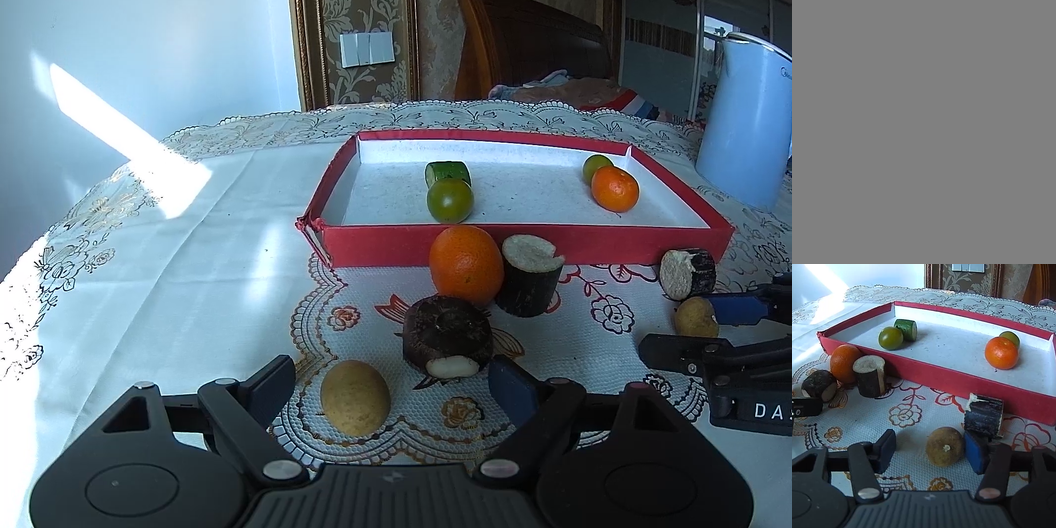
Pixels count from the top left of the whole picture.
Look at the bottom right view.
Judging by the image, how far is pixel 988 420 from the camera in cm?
14.4

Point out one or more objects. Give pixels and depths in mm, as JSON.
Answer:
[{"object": "red tray", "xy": [935, 378], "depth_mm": 205}, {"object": "tangerine", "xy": [1001, 353], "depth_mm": 228}, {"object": "green tomato", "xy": [890, 338], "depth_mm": 271}, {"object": "brown round fruit", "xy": [945, 450], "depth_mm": 139}]

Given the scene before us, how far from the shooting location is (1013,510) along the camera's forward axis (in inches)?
1.88

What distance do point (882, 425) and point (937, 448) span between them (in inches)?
2.53

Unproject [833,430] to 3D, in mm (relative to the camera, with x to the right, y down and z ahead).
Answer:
(-84, 33, 176)

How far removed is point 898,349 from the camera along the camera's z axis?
0.290m

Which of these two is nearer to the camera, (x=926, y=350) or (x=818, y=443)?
(x=818, y=443)

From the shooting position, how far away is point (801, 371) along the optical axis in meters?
0.251

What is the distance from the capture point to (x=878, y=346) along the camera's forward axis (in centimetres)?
30.0

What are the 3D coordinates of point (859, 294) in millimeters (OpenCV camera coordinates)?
(-221, -340, 610)

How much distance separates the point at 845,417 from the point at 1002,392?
0.491 feet

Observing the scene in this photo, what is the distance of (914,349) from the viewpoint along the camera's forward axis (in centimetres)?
29.0

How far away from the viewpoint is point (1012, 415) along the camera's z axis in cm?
18.9

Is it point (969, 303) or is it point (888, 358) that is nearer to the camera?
point (888, 358)

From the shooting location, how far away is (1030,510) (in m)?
0.046

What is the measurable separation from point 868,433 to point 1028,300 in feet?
3.957

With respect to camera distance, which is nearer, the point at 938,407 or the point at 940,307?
the point at 938,407

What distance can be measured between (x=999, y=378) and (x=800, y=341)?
0.344 meters
